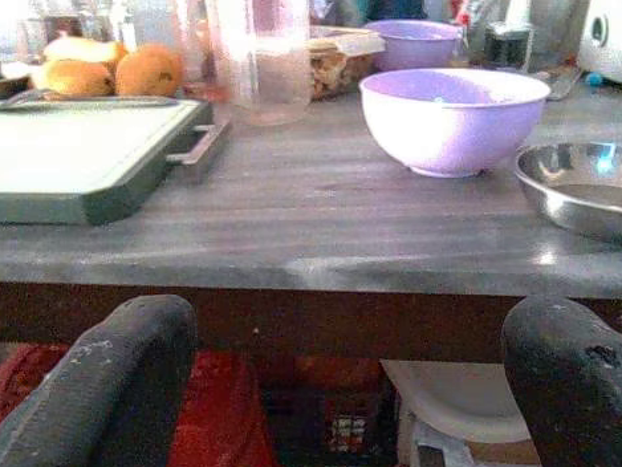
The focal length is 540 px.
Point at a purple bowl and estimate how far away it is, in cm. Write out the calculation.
Location: (454, 117)
Opposite edges: (366, 122), (536, 122)
Apparent size = 536 - 366 = 170 px
Real size: about 12.1 cm
Distance = focal length * real size / apparent size = 540 * 12.1 / 170 = 38.4 cm
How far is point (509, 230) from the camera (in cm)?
33.4
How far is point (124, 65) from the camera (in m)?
0.611
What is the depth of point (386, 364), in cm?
87.4
